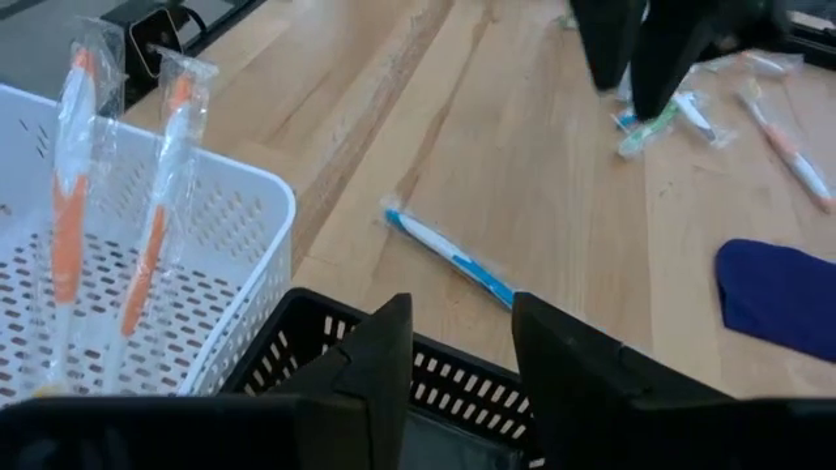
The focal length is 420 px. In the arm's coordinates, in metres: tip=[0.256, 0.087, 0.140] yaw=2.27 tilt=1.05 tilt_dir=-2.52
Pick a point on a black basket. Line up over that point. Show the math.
Black basket: at (468, 398)
Spot straight below the gripper: (405, 444)
Offset right in the picture ≈ 0.029 m
Offset up in the picture ≈ 0.016 m
Picture right, in the arm's axes = (cos(yaw), sin(yaw)) = (cos(2.27), sin(2.27)) = (-0.644, 0.765)
Picture up, in the arm's axes = (-sin(yaw), cos(yaw)) = (-0.765, -0.644)
Move = offset right × picture right + offset up × picture up = 0.029 × (-0.644, 0.765) + 0.016 × (-0.765, -0.644) = (-0.031, 0.012) m
New position = tip + move = (0.256, 0.087) + (-0.031, 0.012) = (0.225, 0.099) m
Distance to move = √((-0.031)² + 0.012²) = 0.033 m
Lined up before the move (within 0.02 m)? 0.033 ≥ 0.02, so no
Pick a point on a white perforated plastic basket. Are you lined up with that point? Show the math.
White perforated plastic basket: at (230, 281)
Spot straight below the gripper: (405, 444)
Offset right in the picture ≈ -0.109 m
Offset up in the picture ≈ 0.085 m
Picture right, in the arm's axes = (cos(yaw), sin(yaw)) = (cos(2.27), sin(2.27)) = (-0.644, 0.765)
Picture up, in the arm's axes = (-sin(yaw), cos(yaw)) = (-0.765, -0.644)
Move = offset right × picture right + offset up × picture up = -0.109 × (-0.644, 0.765) + 0.085 × (-0.765, -0.644) = (0.005, -0.138) m
New position = tip + move = (0.256, 0.087) + (0.005, -0.138) = (0.261, -0.051) m
Distance to move = √(0.005² + (-0.138)²) = 0.138 m
Lined up (within 0.02 m)? 0.138 ≥ 0.02, so no
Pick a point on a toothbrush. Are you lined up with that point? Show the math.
Toothbrush: at (399, 219)
Spot straight below the gripper: (405, 444)
Offset right in the picture ≈ -0.008 m
Offset up in the picture ≈ 0.144 m
Picture right, in the arm's axes = (cos(yaw), sin(yaw)) = (cos(2.27), sin(2.27)) = (-0.644, 0.765)
Picture up, in the arm's axes = (-sin(yaw), cos(yaw)) = (-0.765, -0.644)
Move = offset right × picture right + offset up × picture up = -0.008 × (-0.644, 0.765) + 0.144 × (-0.765, -0.644) = (-0.105, -0.099) m
New position = tip + move = (0.256, 0.087) + (-0.105, -0.099) = (0.151, -0.012) m
Distance to move = √((-0.105)² + (-0.099)²) = 0.144 m
Lined up (within 0.02 m)? 0.144 ≥ 0.02, so no
